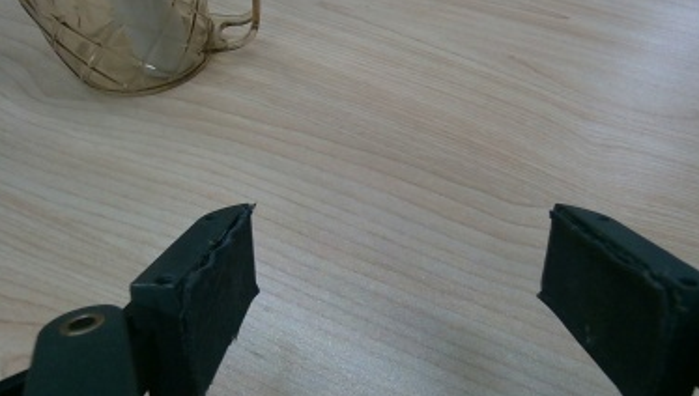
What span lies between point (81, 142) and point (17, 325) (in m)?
0.079

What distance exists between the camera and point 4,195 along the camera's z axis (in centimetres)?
16.1

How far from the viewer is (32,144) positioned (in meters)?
0.176

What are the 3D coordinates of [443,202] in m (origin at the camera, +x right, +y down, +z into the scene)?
(0.038, 0.002, 0.162)

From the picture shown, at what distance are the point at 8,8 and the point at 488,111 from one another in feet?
0.884

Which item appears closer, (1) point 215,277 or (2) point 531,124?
(1) point 215,277

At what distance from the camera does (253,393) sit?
121mm

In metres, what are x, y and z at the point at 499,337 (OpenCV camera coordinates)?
(0.049, 0.046, 0.131)

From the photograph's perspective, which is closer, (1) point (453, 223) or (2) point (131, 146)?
(1) point (453, 223)

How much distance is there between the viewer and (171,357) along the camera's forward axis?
0.219 ft

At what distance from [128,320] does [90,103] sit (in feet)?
0.539

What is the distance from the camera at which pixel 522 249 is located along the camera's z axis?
0.150 m

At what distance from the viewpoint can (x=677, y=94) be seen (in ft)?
0.669

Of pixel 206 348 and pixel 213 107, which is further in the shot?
pixel 213 107

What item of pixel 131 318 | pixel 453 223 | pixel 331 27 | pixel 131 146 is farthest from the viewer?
pixel 331 27

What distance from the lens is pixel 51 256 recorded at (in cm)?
14.6

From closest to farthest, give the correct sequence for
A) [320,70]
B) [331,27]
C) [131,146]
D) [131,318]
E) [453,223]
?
[131,318]
[453,223]
[131,146]
[320,70]
[331,27]

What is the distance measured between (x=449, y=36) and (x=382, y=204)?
0.409ft

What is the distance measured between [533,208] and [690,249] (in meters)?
0.060

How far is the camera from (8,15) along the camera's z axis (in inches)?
9.08

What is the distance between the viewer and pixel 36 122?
0.603 ft

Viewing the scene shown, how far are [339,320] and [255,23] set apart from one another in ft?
0.534

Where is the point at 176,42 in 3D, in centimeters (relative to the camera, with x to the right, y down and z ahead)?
(-7.8, -7.0, 18.5)
